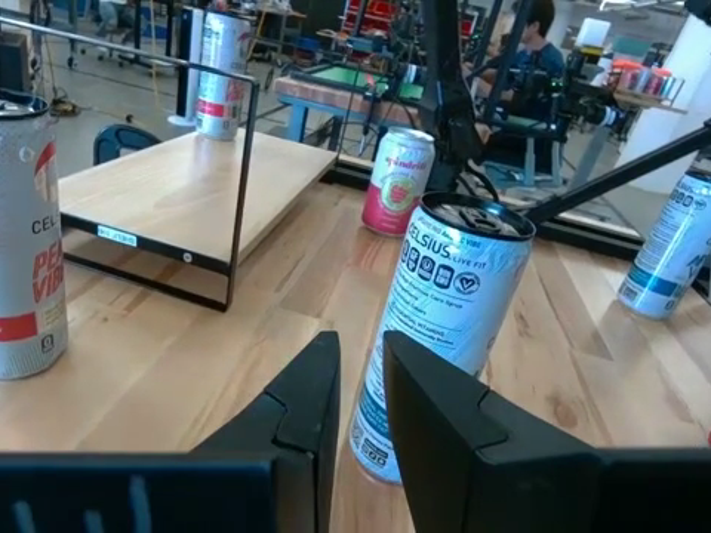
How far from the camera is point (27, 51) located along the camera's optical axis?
2866mm

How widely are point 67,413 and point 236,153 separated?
433mm

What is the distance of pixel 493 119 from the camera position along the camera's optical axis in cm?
201.5

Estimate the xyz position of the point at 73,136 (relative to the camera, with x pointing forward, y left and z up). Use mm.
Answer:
(3074, 1894, 870)

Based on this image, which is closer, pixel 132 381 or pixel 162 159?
pixel 132 381

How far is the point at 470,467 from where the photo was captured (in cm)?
6.1

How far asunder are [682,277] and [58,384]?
59.2 centimetres

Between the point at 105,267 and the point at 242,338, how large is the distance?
5.67 inches

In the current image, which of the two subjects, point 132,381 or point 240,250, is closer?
point 132,381

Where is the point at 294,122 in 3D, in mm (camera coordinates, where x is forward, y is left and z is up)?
(1820, 237, 550)

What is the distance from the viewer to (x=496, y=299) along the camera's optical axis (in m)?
0.222

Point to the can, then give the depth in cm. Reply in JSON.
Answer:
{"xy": [440, 335], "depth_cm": 22.4}

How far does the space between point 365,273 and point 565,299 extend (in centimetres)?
23.5

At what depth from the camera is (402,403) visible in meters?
0.089

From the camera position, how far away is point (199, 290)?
15.68 inches

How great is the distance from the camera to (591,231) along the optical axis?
76.8 cm

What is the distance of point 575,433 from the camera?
357 millimetres

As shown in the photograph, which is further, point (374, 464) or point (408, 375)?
point (374, 464)
